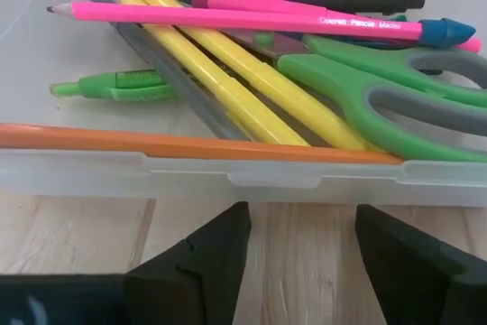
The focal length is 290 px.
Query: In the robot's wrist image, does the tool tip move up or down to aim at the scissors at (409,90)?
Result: up
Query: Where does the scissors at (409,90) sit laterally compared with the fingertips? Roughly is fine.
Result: right by 3 centimeters
